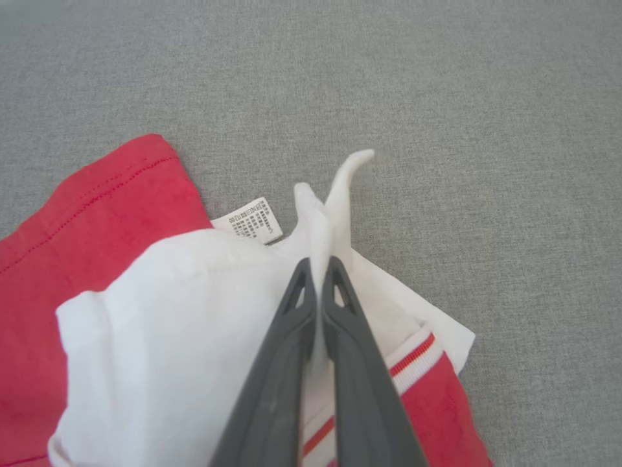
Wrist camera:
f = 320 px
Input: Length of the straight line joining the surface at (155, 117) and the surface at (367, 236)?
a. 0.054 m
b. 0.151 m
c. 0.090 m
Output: b. 0.151 m
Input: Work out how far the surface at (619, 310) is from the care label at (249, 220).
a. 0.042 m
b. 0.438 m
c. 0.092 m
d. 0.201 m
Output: d. 0.201 m
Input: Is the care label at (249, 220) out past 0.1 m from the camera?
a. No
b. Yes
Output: b. Yes
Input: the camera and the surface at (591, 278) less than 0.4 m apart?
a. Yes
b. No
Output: a. Yes
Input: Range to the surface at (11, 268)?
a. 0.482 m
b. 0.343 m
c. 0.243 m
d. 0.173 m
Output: d. 0.173 m
